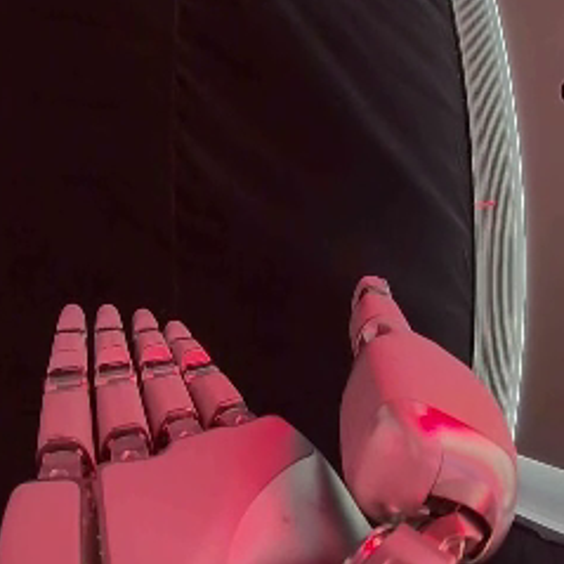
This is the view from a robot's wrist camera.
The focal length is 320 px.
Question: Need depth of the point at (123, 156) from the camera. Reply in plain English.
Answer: Along the camera's viewing axis, the point at (123, 156) is 48.8 centimetres out.

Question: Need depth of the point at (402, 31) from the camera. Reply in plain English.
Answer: Along the camera's viewing axis, the point at (402, 31) is 96.1 centimetres out.

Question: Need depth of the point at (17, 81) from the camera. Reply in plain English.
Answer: Along the camera's viewing axis, the point at (17, 81) is 37.2 centimetres out.

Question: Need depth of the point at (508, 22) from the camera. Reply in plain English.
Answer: Along the camera's viewing axis, the point at (508, 22) is 107.0 centimetres out.

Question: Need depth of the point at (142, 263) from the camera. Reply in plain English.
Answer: Along the camera's viewing axis, the point at (142, 263) is 51.2 centimetres out.

